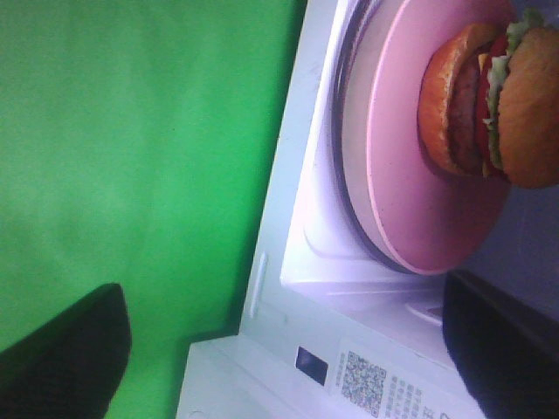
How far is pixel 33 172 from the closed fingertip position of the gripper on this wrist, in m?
0.137

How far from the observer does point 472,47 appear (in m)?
0.300

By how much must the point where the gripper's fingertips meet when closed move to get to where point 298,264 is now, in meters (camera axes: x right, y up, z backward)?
(0.011, -0.011, -0.142)

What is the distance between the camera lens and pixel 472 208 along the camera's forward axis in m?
0.353

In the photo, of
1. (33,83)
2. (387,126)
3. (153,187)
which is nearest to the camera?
(33,83)

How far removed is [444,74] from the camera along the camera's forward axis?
29.7cm

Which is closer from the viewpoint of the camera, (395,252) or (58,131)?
(58,131)

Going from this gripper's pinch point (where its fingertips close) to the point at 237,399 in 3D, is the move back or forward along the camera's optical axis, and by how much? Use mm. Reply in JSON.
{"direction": "forward", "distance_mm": 94}

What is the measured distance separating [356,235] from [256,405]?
13.1 centimetres

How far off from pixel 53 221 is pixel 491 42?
0.292 m

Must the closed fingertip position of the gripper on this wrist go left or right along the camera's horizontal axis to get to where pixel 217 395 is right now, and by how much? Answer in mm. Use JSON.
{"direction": "left", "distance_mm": 32}

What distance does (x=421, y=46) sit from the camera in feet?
0.996

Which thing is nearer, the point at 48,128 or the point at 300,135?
the point at 48,128

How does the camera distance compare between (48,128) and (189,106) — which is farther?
(189,106)

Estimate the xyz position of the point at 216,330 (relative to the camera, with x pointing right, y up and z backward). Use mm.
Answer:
(-41, -88, -283)

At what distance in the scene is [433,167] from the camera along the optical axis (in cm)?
33.8

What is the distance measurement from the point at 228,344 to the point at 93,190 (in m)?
0.115

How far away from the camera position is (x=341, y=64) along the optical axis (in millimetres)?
255

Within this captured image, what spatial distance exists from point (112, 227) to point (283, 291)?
100mm

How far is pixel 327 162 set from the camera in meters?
0.266

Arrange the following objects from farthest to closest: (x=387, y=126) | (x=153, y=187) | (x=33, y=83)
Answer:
(x=387, y=126)
(x=153, y=187)
(x=33, y=83)

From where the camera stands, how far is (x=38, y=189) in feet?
0.645

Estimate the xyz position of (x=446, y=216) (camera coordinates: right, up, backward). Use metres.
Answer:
(0.129, -0.017, -0.340)

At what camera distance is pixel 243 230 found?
11.14 inches

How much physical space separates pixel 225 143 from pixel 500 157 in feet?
0.572

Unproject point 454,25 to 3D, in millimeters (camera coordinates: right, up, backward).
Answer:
(124, 119, -313)

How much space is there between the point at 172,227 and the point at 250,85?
3.82 inches
